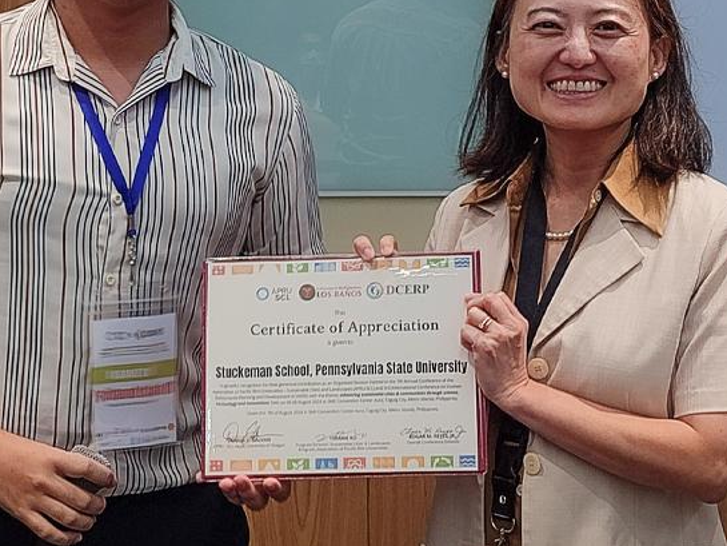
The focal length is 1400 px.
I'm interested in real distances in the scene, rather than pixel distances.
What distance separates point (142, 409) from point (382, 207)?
5.98 ft

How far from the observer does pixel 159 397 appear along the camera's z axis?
1625 mm

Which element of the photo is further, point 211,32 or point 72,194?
point 211,32

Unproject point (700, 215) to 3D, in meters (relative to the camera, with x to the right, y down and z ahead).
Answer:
(0.39, -0.07, 1.62)

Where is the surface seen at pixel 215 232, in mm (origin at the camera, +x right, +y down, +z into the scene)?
(-180, -49, 1703)

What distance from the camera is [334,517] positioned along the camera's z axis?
3.29 m

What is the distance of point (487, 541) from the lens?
5.37 feet

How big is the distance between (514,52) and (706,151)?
10.4 inches

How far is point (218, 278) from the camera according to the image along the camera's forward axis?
163cm

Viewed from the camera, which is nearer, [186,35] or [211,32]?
[186,35]

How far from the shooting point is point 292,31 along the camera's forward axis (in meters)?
3.35

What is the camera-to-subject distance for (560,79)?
1630mm

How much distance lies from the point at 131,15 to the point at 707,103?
1.91 meters

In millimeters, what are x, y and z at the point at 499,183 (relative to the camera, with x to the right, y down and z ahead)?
(170, -112, 1763)

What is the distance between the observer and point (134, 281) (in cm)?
163

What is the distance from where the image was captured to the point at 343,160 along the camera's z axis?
11.1ft

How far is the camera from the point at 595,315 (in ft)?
5.23

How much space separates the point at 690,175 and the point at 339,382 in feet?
1.57

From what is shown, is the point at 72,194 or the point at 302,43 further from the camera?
the point at 302,43

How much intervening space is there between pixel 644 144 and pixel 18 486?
81 centimetres

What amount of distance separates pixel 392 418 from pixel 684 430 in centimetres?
33
